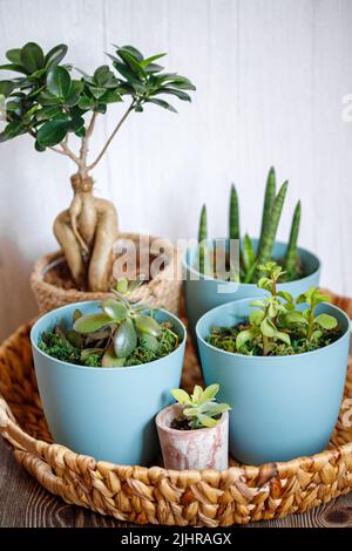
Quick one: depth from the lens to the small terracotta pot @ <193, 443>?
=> 80.1cm
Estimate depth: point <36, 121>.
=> 87.8cm
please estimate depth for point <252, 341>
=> 87.2cm
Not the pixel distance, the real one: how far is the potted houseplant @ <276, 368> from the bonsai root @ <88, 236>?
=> 25.3cm
